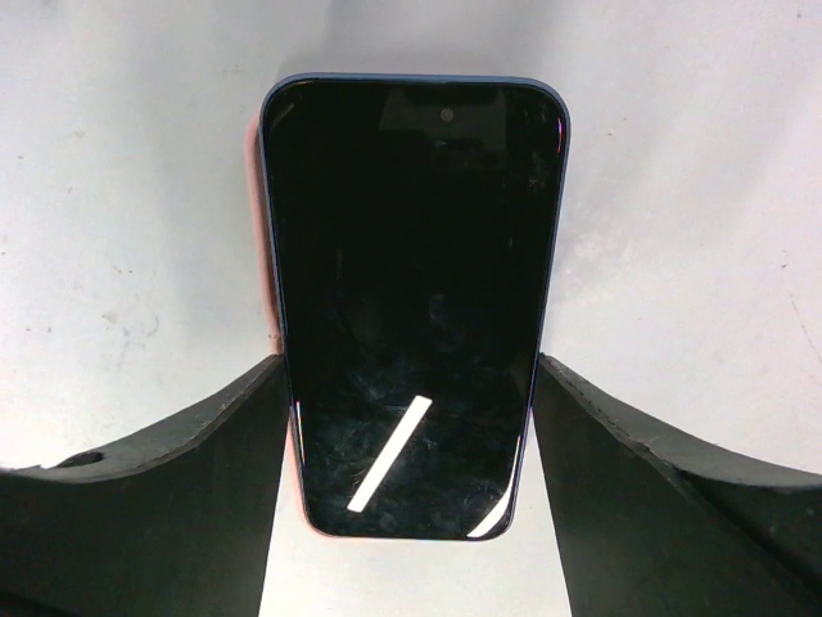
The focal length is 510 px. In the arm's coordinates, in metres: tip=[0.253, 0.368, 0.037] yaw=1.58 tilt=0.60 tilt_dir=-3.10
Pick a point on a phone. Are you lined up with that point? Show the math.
Phone: at (415, 187)
Spot straight below the gripper: (410, 363)
Offset right in the picture ≈ 0.001 m
Offset up in the picture ≈ 0.051 m
Picture right, in the arm's axes = (cos(yaw), sin(yaw)) = (cos(1.58), sin(1.58)) = (-0.009, 1.000)
Picture up, in the arm's axes = (-sin(yaw), cos(yaw)) = (-1.000, -0.009)
Move = offset right × picture right + offset up × picture up = 0.001 × (-0.009, 1.000) + 0.051 × (-1.000, -0.009) = (-0.051, 0.001) m
New position = tip + move = (0.253, 0.368) + (-0.051, 0.001) = (0.202, 0.369) m
Length of the move = √((-0.051)² + 0.001²) = 0.051 m
Lined up (within 0.02 m)? 0.051 ≥ 0.02, so no
